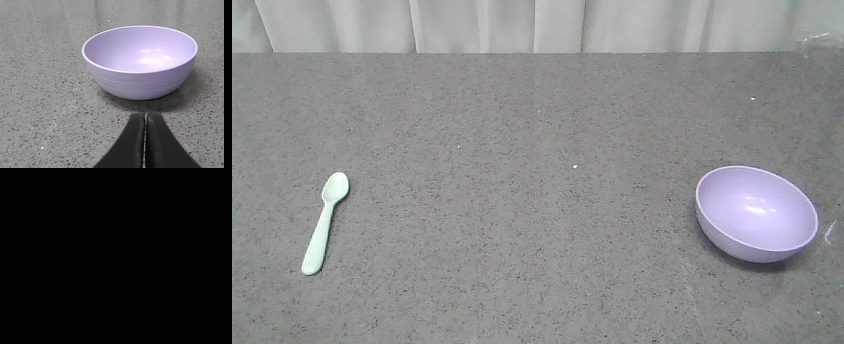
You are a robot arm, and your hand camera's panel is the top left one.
Input: What is the depth gap between the gripper fingertips and the small round lilac-purple plastic bowl at (140, 61), along the approach direction only? Round it.
Output: approx. 0.24 m
